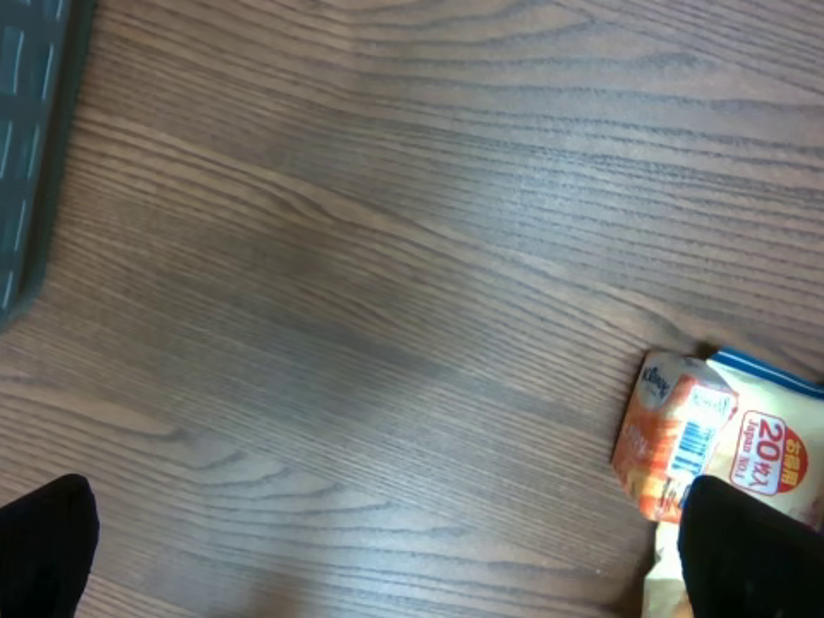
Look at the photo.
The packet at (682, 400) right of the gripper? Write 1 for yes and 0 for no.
1
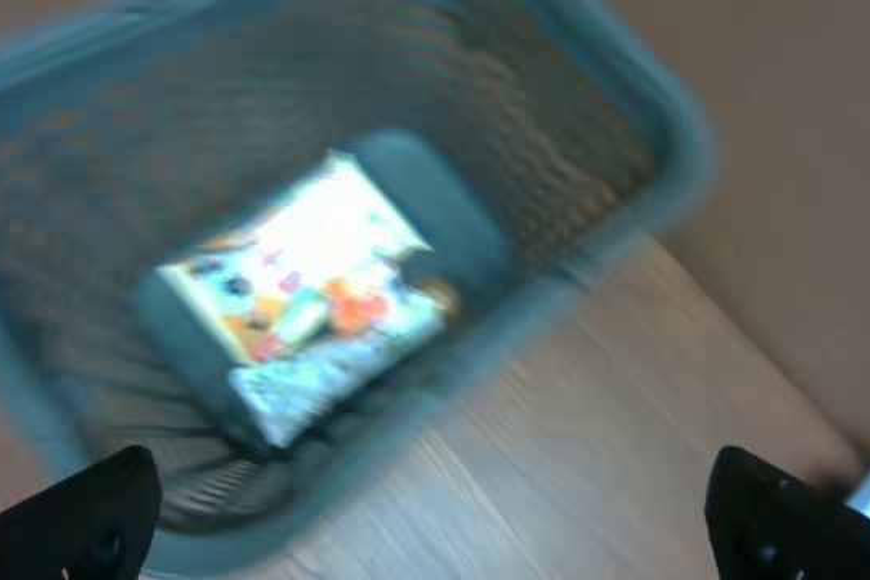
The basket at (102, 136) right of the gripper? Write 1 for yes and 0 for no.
0
